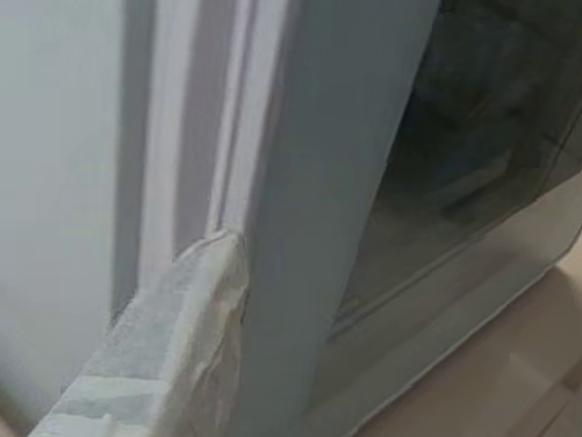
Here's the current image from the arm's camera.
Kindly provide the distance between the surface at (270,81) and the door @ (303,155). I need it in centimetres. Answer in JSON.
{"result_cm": 2.9}

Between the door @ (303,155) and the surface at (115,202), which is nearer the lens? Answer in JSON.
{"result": "door @ (303,155)"}

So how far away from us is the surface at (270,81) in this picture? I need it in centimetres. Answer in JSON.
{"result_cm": 17.4}

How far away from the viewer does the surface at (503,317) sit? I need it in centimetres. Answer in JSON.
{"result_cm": 52.1}

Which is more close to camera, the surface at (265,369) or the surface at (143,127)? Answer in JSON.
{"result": "surface at (143,127)"}

